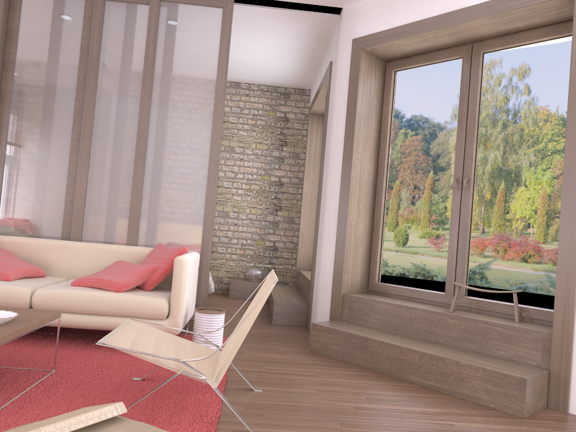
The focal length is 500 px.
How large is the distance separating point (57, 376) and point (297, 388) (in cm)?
147

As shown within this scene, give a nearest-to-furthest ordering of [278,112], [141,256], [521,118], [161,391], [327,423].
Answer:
[327,423], [161,391], [521,118], [141,256], [278,112]

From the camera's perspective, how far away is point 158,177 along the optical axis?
4.76 m

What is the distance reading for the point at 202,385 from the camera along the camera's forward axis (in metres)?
3.08

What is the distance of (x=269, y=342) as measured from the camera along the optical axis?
4.46 metres

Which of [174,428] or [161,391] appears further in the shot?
[161,391]

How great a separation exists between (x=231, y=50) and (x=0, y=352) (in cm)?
440

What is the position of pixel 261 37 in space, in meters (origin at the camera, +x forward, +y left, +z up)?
(5.82, 0.31, 2.08)

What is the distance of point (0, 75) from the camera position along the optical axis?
15.6ft

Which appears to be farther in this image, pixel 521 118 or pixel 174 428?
pixel 521 118

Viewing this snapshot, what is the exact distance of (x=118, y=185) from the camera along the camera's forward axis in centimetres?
478

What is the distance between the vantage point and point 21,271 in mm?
3990

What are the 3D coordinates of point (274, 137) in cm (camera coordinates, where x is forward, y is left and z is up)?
(768, 20, 121)

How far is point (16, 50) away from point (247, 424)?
4270 millimetres

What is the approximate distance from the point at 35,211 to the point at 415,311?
3.61 m

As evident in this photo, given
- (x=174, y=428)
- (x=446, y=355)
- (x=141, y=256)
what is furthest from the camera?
(x=141, y=256)

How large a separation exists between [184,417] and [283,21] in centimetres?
420

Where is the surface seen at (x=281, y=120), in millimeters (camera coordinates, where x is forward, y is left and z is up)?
(7700, 100, 1472)

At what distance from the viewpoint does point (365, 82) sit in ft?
15.5

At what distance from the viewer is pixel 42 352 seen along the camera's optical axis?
3.48m

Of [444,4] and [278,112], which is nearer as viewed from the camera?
[444,4]

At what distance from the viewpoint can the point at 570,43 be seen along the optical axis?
146 inches

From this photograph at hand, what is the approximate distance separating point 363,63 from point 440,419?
3.17 m
